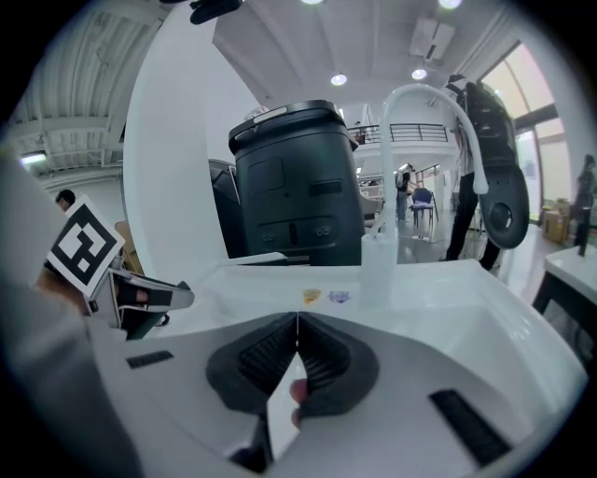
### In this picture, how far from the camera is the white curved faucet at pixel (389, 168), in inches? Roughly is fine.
Estimated at 6 inches.

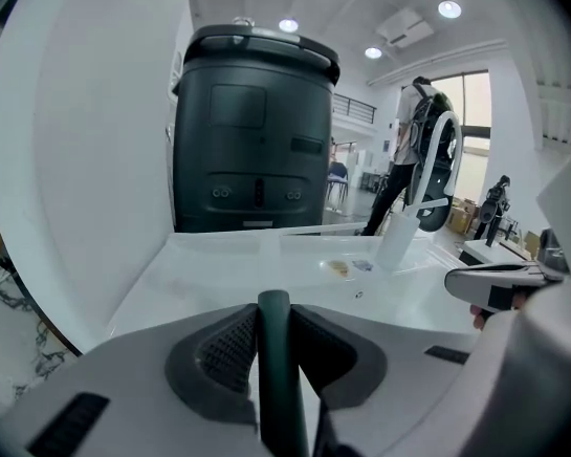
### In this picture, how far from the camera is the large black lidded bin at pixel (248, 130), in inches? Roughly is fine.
Estimated at 15 inches.

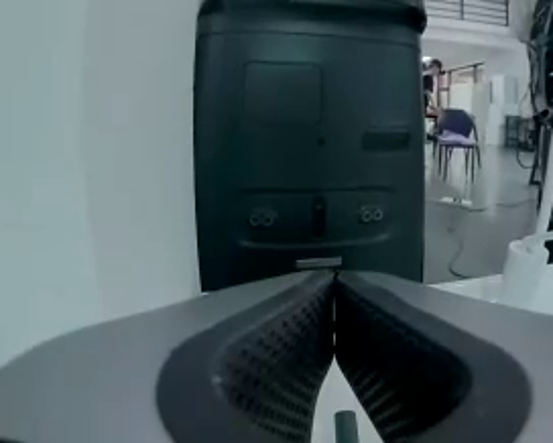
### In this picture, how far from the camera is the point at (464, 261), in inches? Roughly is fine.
Estimated at 58 inches.

